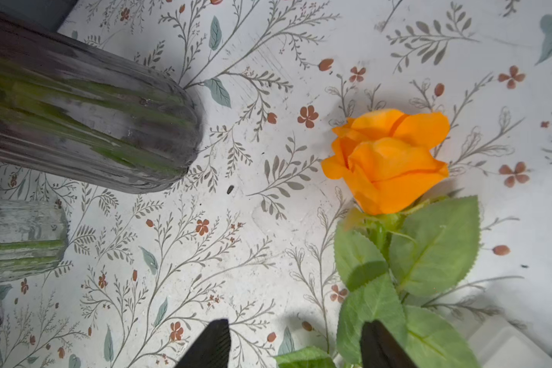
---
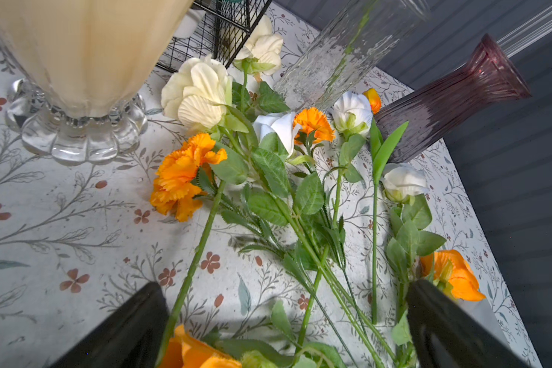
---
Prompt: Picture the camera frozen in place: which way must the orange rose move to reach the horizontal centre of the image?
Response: Right

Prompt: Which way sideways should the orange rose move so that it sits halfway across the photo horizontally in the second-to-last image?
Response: Left

